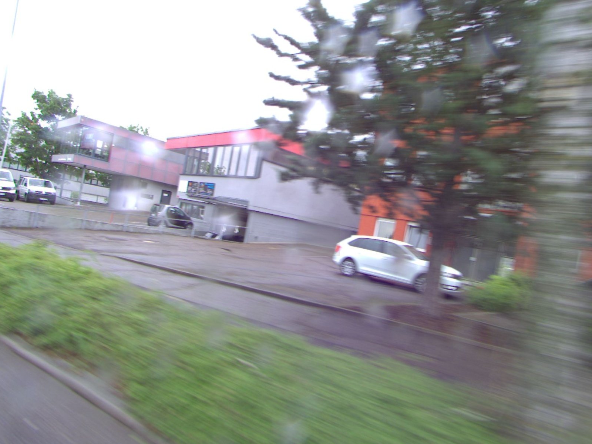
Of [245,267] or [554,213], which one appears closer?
[554,213]

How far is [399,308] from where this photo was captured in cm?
701

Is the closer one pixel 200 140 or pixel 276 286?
pixel 276 286

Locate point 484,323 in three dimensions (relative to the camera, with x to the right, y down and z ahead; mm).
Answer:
(3566, 1858, 6753)

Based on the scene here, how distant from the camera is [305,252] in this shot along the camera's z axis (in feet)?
61.7

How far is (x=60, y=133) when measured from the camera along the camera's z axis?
36.9m

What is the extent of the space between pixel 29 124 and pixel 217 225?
96.5 ft

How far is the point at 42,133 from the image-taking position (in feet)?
119

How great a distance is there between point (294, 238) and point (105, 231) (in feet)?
35.0

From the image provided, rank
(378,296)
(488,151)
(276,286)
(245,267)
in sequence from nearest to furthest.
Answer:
(488,151) → (276,286) → (378,296) → (245,267)

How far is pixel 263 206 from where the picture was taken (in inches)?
821

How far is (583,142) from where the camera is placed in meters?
2.25

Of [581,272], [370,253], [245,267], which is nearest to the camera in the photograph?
[581,272]

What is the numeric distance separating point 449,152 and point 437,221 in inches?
54.6

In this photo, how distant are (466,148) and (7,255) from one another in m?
6.76

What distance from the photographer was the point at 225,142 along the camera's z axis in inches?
928

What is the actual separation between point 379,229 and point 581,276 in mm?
18139

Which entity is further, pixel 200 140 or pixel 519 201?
pixel 200 140

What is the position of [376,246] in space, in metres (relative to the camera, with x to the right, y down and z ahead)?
(2.62, 0.78, 11.82)

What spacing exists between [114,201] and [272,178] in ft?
75.7

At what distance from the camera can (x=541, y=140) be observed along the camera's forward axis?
2.39 metres

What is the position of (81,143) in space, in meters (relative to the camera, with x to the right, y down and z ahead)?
(-20.61, -7.29, 36.03)

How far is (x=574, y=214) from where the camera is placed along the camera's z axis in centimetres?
220
